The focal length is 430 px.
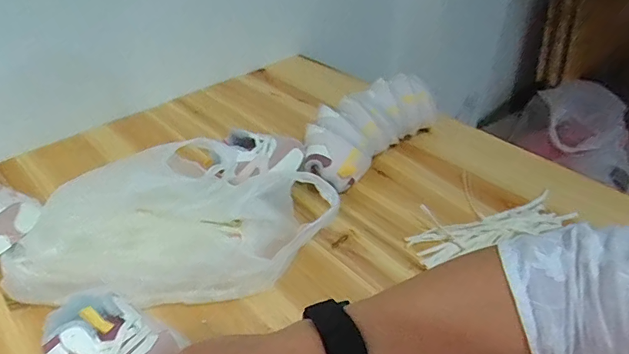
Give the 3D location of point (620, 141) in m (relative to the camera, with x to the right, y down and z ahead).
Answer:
(1.143, -0.133, 1.603)

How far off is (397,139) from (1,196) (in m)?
0.556

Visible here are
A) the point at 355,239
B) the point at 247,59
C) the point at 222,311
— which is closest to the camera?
the point at 222,311

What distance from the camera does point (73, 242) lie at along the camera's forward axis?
490mm

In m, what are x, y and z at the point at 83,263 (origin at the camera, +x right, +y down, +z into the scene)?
(-0.262, 0.098, 0.488)

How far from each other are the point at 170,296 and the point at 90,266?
4.17 inches

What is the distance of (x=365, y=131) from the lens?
2.020 feet

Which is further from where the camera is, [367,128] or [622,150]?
[622,150]

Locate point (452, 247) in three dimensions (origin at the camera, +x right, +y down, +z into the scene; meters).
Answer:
(0.173, 0.088, 0.540)

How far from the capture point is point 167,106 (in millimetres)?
826

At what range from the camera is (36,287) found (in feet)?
1.565

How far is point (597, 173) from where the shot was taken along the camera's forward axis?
70.80 inches

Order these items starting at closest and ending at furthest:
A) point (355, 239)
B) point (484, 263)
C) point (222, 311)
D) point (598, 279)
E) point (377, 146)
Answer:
point (598, 279)
point (484, 263)
point (222, 311)
point (355, 239)
point (377, 146)

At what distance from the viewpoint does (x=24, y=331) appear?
0.451 meters

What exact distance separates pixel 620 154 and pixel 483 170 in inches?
48.52

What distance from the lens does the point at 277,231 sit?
52.1cm

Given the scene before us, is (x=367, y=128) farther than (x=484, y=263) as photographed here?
Yes

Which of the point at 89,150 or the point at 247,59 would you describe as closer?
the point at 89,150

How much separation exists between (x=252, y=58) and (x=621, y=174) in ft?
5.039

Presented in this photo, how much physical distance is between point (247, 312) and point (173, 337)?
100 mm

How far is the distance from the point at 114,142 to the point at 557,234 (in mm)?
676

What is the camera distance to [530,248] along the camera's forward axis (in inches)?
11.27

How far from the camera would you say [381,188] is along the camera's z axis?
2.115ft
